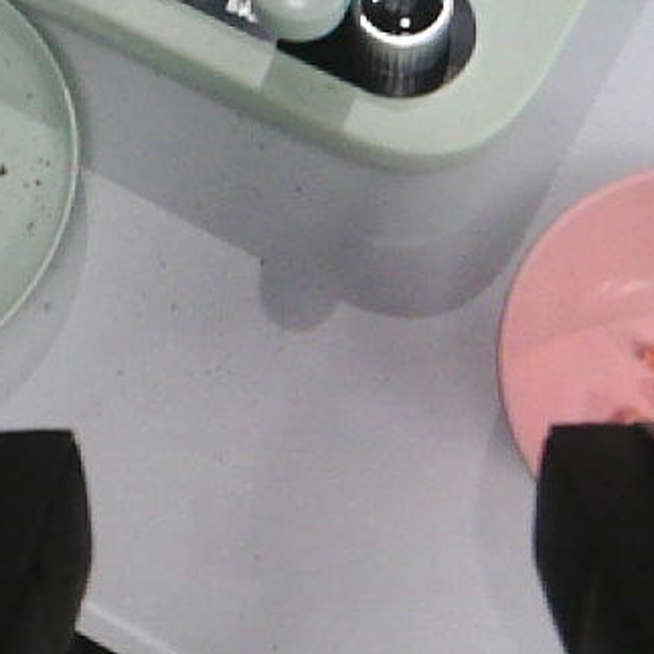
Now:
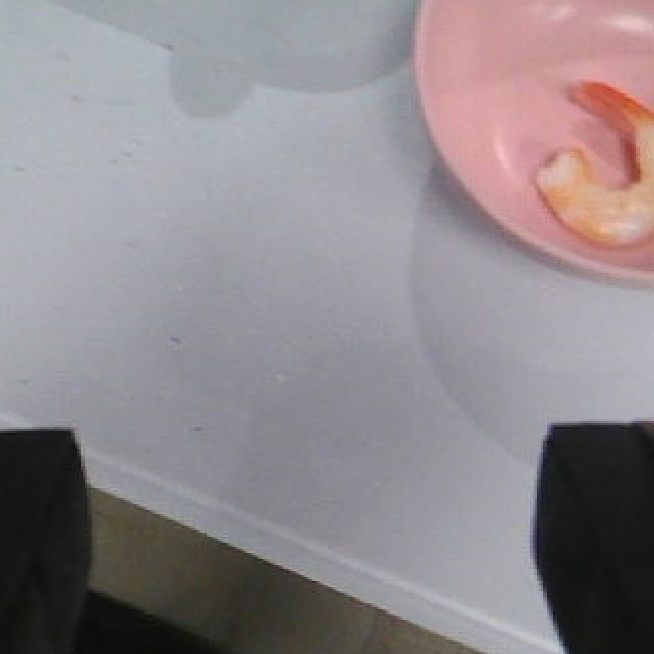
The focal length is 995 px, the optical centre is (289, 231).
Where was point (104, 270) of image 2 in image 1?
[189, 479]
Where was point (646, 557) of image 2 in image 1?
on the gripper
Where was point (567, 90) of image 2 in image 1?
[636, 350]
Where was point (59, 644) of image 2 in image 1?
on the gripper
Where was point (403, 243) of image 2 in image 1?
[468, 478]
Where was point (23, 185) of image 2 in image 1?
[119, 388]
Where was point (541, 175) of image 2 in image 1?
hidden
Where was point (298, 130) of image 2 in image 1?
[376, 354]
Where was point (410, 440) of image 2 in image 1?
out of view
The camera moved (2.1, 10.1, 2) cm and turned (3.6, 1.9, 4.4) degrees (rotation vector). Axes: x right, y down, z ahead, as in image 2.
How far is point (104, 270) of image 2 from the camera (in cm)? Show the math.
Match in image 1: (189, 479)
Lens distortion: small
Corrected for the turn = (189, 479) rotated by (-3.6, -1.9, -4.4) degrees = (176, 556)
Shift in y = 556 - 270 = 286 px
Pixels from centre = 556 - 231 = 325 px
Depth = (focal length · move down - pixels from centre · move ahead) / shift = (995 · 10.1 - 325 · 2) / 286 = (10049.5 - 650) / 286 = 9399.5 / 286 = 32.9 cm
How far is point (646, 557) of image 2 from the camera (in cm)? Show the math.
Match in image 1: it moves with the camera, so can't triangulate
Estimated depth ≈ 8.8 cm
